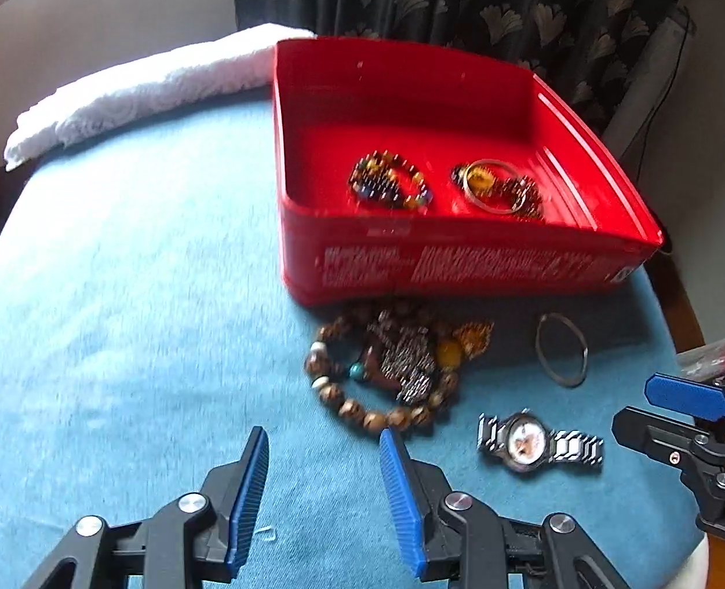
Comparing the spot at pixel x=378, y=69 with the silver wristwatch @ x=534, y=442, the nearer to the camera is the silver wristwatch @ x=534, y=442.
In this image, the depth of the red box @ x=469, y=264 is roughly 16.8 cm.
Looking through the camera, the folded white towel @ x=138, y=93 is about 24.2 cm away.
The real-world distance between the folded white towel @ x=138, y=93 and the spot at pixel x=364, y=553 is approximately 38.5 cm.
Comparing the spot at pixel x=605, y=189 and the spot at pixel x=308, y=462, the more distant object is the spot at pixel x=605, y=189.
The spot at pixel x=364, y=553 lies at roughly 12.3 cm from the camera.
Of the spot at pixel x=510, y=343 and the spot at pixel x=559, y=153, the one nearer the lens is the spot at pixel x=510, y=343.
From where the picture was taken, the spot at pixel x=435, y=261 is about 16.2 cm away.
